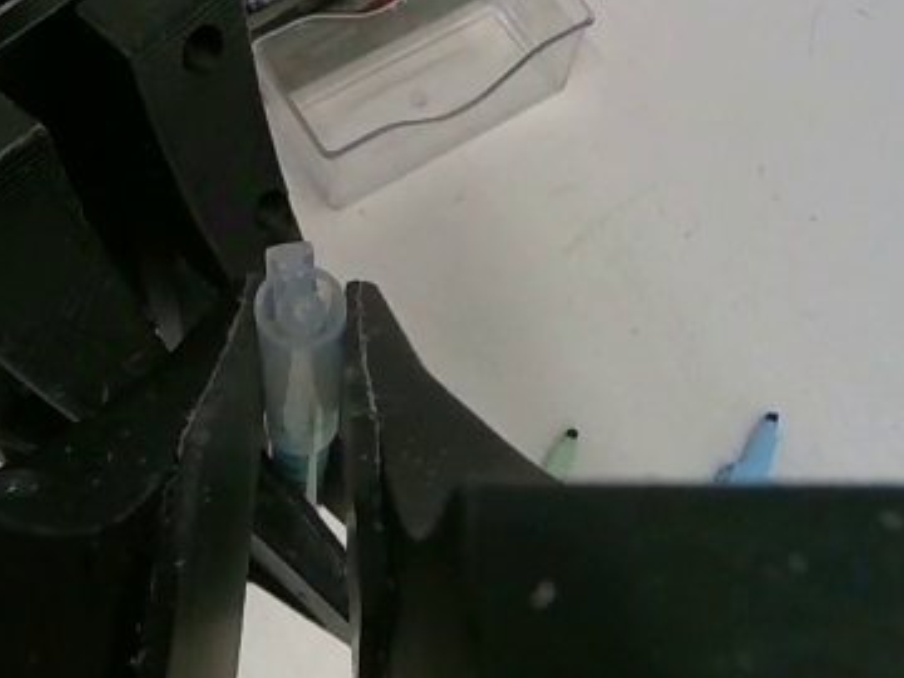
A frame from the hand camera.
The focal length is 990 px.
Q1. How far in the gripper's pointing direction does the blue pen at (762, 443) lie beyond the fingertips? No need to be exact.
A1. About 0.12 m.

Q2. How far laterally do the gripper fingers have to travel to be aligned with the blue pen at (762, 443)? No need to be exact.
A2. 0.20 m right to line up with the blue pen at (762, 443).

